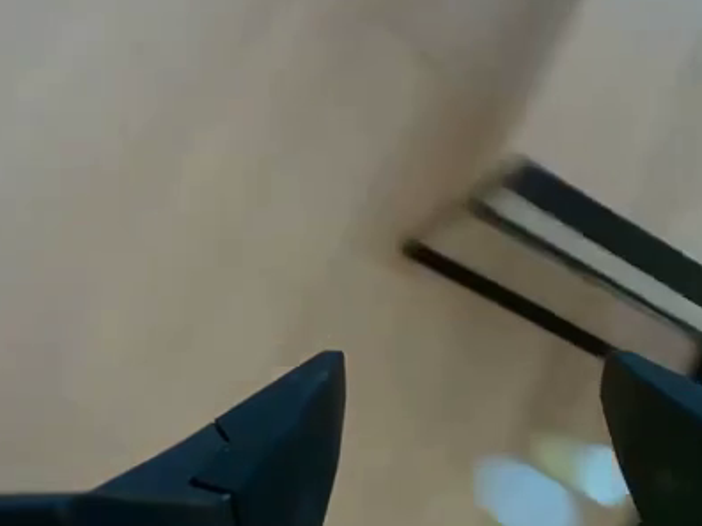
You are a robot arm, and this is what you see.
Q1. Work out how far the surface at (94,388) is from the camera's viewpoint.
A1. 305mm

Q2. In the actual world, the surface at (167,413) is how far from the surface at (89,378)?
A2. 42mm

Q3. Give me the direct distance from the surface at (273,248) to the surface at (536,29).
A3. 218mm

Q4. depth check: the surface at (536,29) vs the surface at (101,270), which is farther
A4. the surface at (536,29)

Q5. Give me the direct distance from the surface at (101,270) to the surface at (94,388).
A5. 61mm

Q6. Along the viewing direction, how far away is the surface at (89,378)?
A6. 306mm

Q7. Guess how far the surface at (162,135) is from the lens.
A7. 325mm

